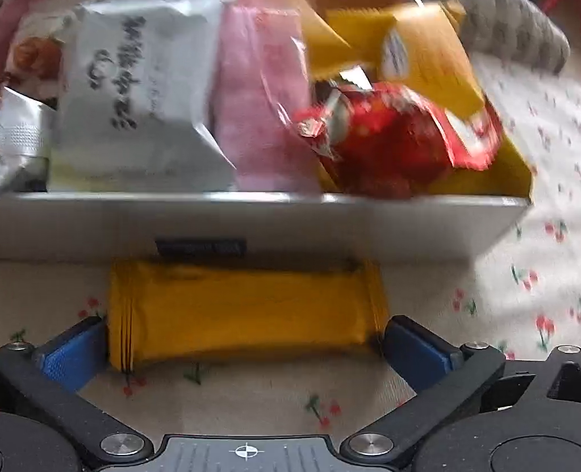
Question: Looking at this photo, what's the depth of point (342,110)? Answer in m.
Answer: 0.130 m, roughly.

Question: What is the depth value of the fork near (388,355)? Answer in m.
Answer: The camera can't see the fork from here.

